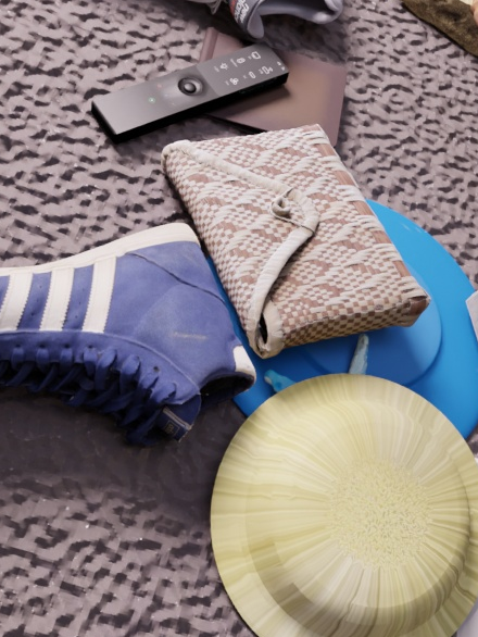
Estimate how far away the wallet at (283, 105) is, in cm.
77.0
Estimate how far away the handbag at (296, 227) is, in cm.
66.8
